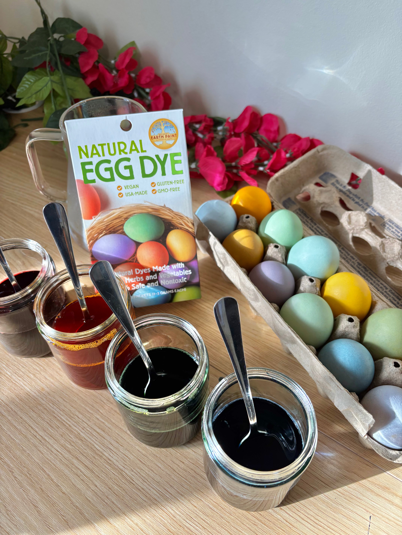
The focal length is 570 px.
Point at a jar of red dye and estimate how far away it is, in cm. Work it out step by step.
Location: (73, 329)
Edges: (64, 270), (93, 388)
Size in pixels = √((93 − 64)² + (388 − 270)²) = 122 px
Physical size ≈ 9.1 cm
Depth = focal length × physical size / size in pixels = 570 × 9.1 / 122 = 42.5 cm
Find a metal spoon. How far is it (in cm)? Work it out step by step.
Location: (239, 366)
Edges: (220, 299), (289, 458)
Size in pixels = √((289 − 220)² + (458 − 299)²) = 173 px
Physical size ≈ 10.9 cm
Depth = focal length × physical size / size in pixels = 570 × 10.9 / 173 = 35.9 cm
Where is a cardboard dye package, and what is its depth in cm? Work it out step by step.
Location: (138, 201)
Edges: (114, 116), (165, 302)
Size in pixels = √((165 − 114)² + (302 − 116)²) = 193 px
Physical size ≈ 15.1 cm
Depth = focal length × physical size / size in pixels = 570 × 15.1 / 193 = 44.6 cm
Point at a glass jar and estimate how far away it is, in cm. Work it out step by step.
Location: (248, 479)
Edges: (241, 509), (274, 371)
Size in pixels = √((274 − 241)² + (509 − 371)²) = 142 px
Physical size ≈ 9.2 cm
Depth = focal length × physical size / size in pixels = 570 × 9.2 / 142 = 36.9 cm
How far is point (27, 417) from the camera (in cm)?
44.8
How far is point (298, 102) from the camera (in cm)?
59.0
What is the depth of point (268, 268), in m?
0.470
